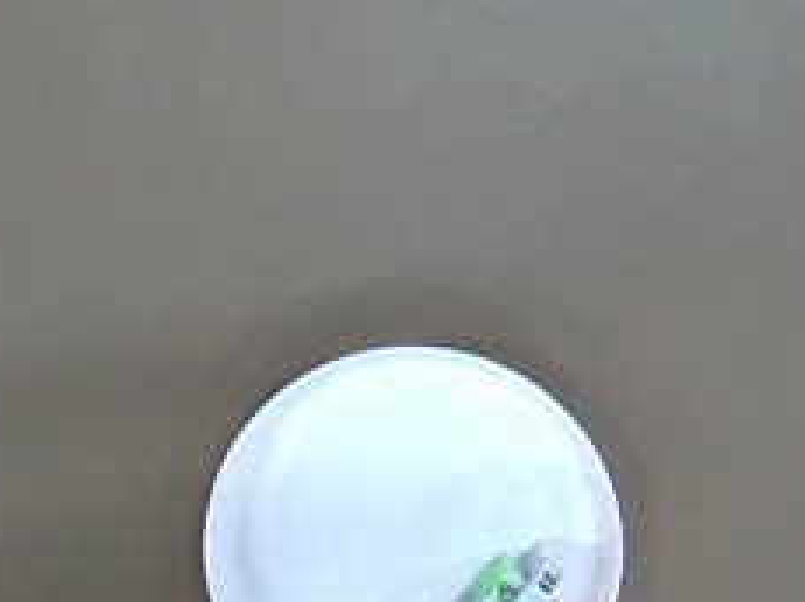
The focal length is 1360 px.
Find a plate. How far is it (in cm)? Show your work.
Location: (400, 467)
Opposite edges: (204, 549), (621, 549)
Apparent span = 621 - 204 = 417 px
Actual span: about 18.4 cm
Distance from the camera = focal length * actual span / apparent span = 1360 * 18.4 / 417 = 60.0 cm
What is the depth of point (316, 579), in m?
0.61
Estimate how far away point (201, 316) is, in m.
0.60
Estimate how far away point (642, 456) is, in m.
0.60
